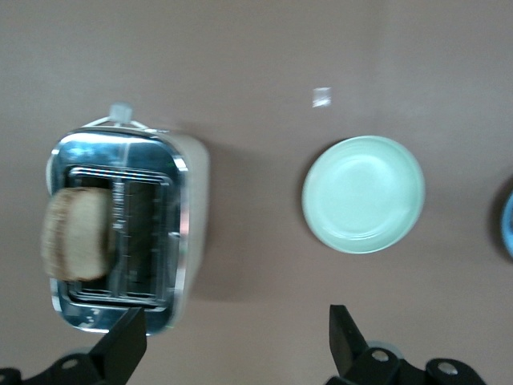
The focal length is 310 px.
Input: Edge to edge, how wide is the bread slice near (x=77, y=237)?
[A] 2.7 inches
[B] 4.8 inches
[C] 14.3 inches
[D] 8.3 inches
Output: A
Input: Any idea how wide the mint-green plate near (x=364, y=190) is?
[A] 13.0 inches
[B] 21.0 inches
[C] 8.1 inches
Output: C
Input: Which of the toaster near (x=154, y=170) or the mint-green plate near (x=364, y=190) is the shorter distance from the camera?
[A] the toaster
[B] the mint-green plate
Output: A
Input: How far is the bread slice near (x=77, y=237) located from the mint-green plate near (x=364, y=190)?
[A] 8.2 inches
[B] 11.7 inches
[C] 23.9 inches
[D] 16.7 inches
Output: D
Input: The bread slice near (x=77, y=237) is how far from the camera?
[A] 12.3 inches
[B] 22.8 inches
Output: A
